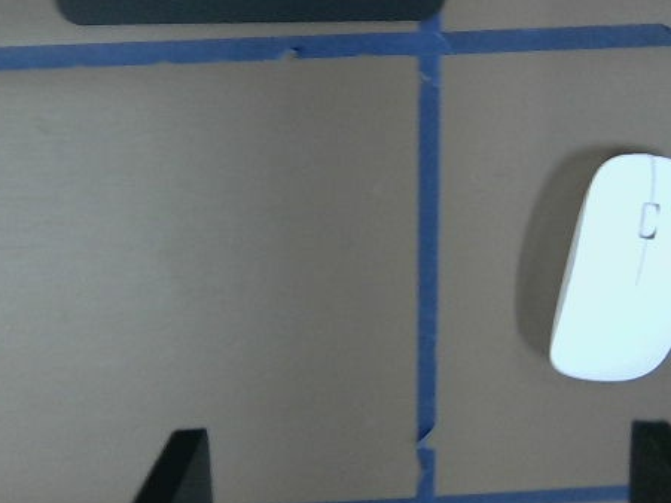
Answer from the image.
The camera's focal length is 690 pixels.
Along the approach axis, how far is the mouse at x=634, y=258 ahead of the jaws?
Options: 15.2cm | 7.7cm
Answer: 15.2cm
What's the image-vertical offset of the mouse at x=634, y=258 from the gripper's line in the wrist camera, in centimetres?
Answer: Up 1.4cm.
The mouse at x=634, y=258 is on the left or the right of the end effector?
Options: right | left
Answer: right
